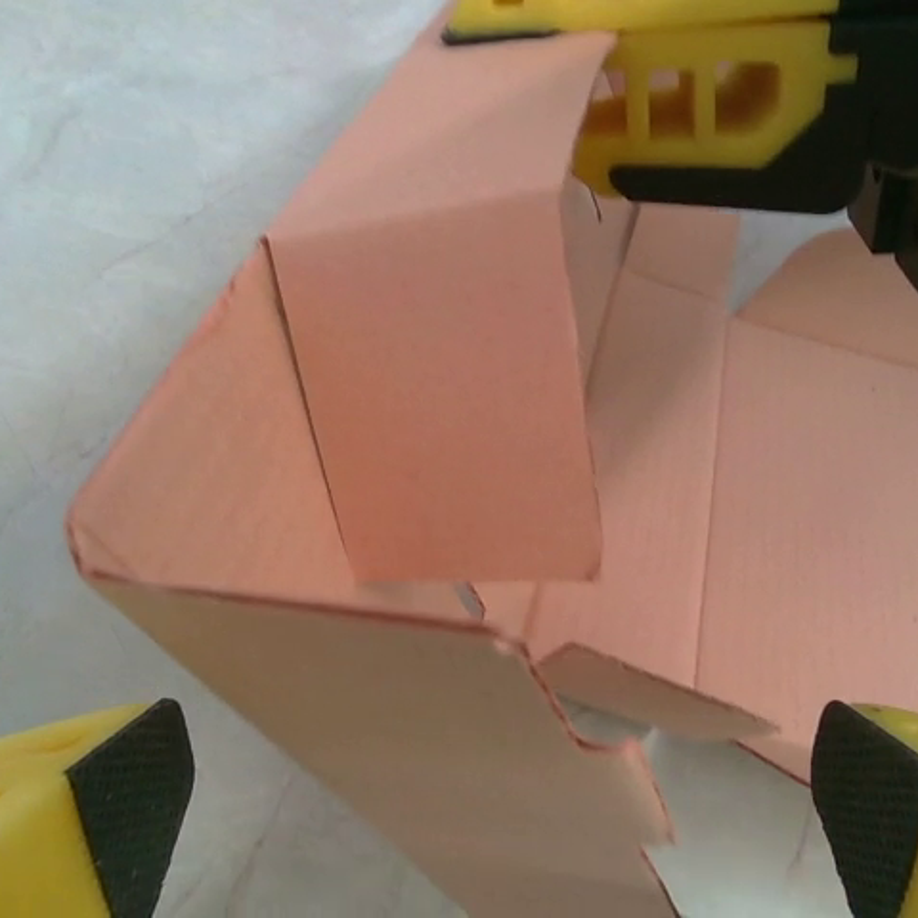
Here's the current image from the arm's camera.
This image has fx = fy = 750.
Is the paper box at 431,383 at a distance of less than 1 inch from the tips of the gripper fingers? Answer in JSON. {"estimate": false}
